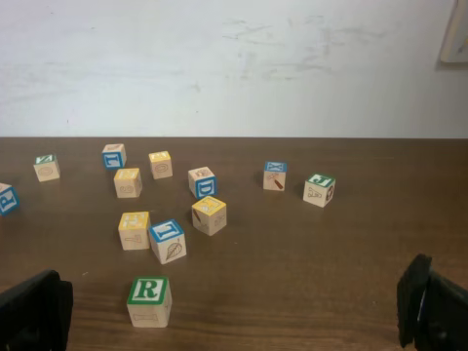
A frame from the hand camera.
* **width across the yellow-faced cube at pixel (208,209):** 4 cm.
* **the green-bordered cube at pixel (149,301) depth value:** 26 cm.
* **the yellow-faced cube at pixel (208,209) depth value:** 37 cm.
